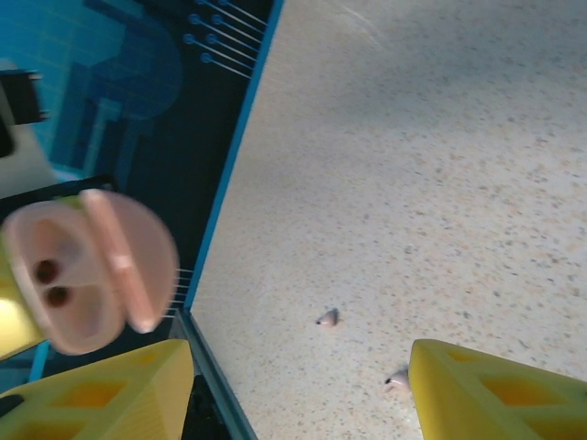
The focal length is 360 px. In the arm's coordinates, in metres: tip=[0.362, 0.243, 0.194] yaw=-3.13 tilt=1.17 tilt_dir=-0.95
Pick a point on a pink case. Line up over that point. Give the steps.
Pink case: pixel (87, 270)
Going straight down, the gripper lands at: (580, 363)
Offset right in the image: about -0.035 m
Offset up in the image: about 0.023 m
Image right, in the arm's axes = (cos(yaw), sin(yaw)) = (cos(-3.13), sin(-3.13)) = (-1.000, -0.012)
Image up, in the arm's axes = (-sin(yaw), cos(yaw)) = (0.012, -1.000)
Move = offset right * image right + offset up * image up = -0.035 * (-1.000, -0.012) + 0.023 * (0.012, -1.000) = (0.035, -0.023) m
Goal = tip + move = (0.362, 0.243) + (0.035, -0.023) = (0.397, 0.220) m
Distance to move = sqrt(0.035^2 + (-0.023)^2) = 0.042 m
Lined up before the move (within 0.02 m)? 0.042 >= 0.02, so no
